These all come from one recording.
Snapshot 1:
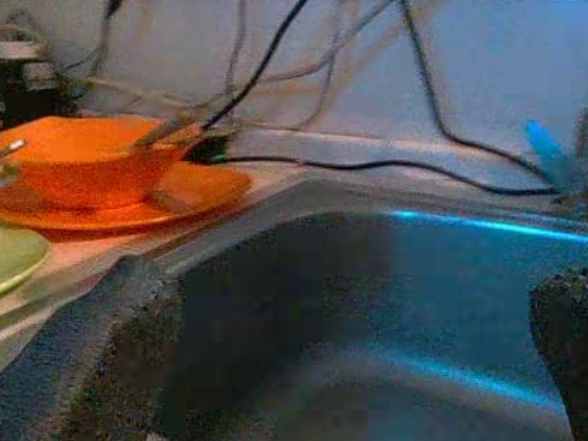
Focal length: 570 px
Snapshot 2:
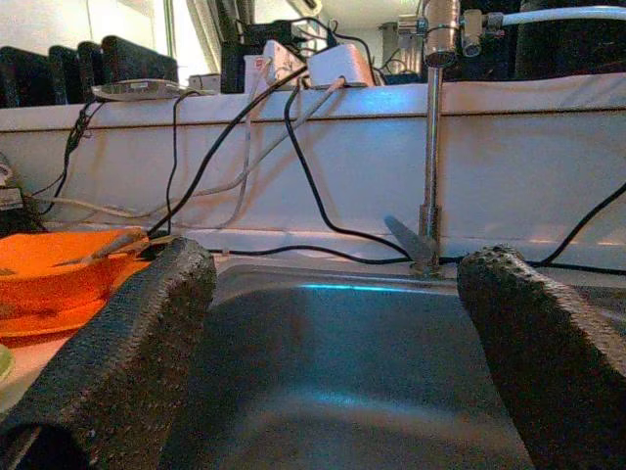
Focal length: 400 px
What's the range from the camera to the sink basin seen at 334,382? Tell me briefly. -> Estimated at 47.9 centimeters.
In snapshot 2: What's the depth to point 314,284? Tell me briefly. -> Approximately 47.8 centimeters.
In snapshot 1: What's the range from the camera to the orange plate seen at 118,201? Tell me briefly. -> Maybe 48.6 centimeters.
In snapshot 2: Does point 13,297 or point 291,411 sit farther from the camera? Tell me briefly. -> Point 291,411 is farther.
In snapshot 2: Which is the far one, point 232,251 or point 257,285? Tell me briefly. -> Point 232,251, it's more distant.
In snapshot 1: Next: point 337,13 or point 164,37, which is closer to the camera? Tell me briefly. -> Should be point 337,13.
